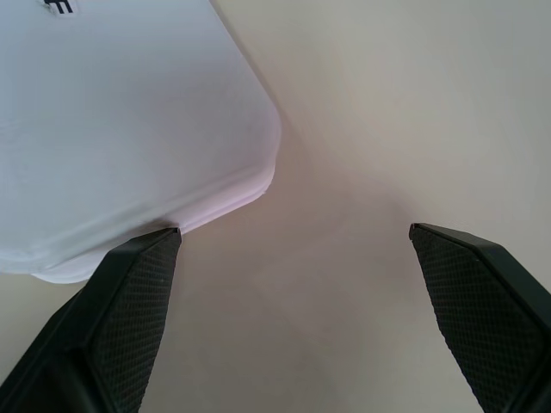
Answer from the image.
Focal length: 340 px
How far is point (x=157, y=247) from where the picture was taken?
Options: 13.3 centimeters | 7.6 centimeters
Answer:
7.6 centimeters
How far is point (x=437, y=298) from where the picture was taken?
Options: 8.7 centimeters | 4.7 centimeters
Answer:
8.7 centimeters
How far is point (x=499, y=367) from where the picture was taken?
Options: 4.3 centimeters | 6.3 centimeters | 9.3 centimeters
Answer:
6.3 centimeters
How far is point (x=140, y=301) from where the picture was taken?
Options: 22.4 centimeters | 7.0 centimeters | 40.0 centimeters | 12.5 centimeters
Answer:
7.0 centimeters
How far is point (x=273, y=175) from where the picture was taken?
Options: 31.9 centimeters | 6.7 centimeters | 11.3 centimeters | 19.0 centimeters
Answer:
11.3 centimeters
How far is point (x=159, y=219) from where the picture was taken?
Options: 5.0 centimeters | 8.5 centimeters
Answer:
8.5 centimeters
